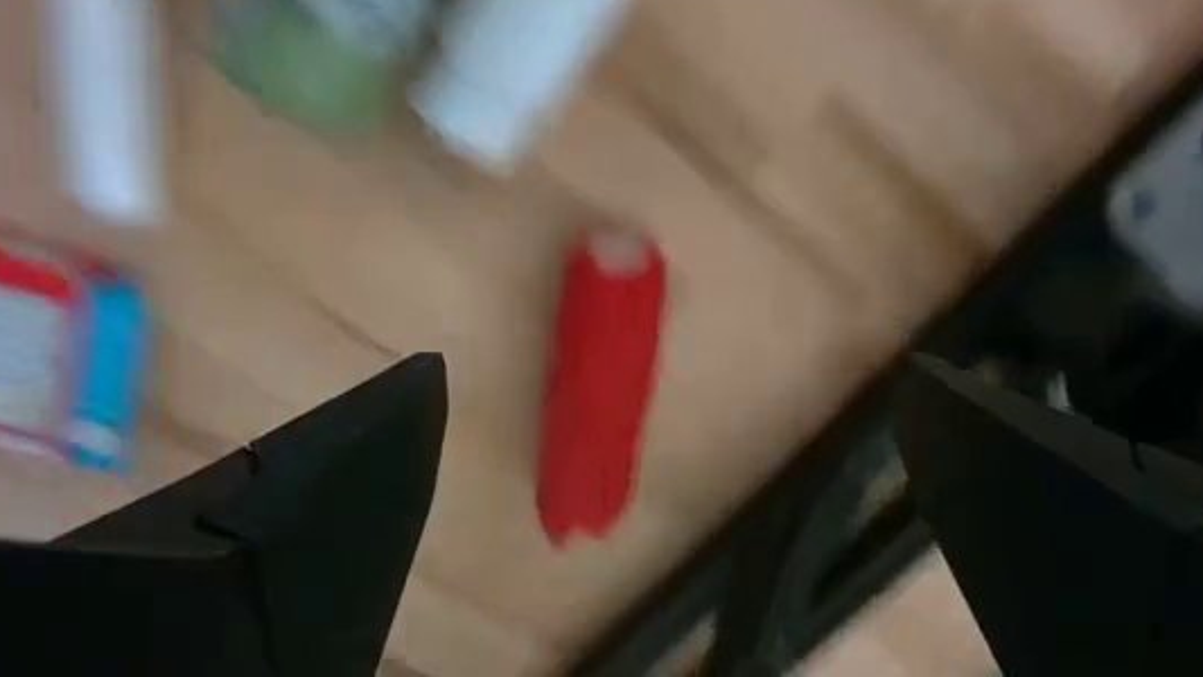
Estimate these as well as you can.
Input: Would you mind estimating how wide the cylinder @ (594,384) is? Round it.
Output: 0.04 metres
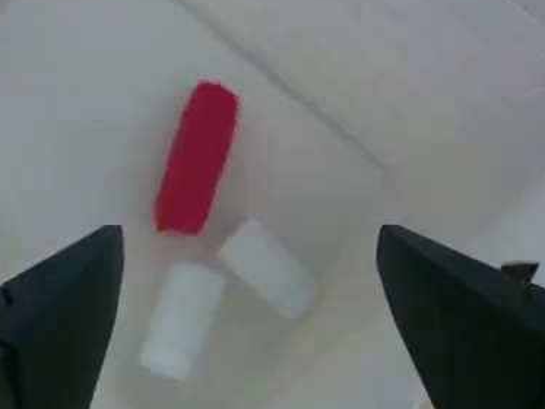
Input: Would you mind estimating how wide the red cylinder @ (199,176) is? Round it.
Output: 0.04 metres
